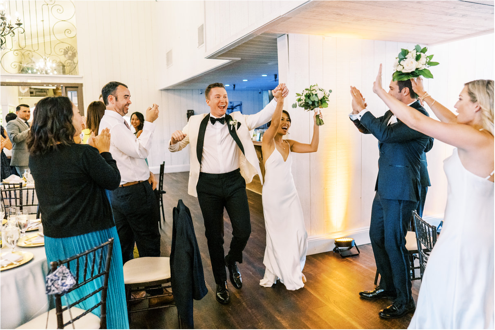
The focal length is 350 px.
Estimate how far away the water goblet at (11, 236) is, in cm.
221.9
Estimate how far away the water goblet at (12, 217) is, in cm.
254.8
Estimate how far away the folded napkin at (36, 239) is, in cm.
248.6
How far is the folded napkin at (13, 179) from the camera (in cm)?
509.0
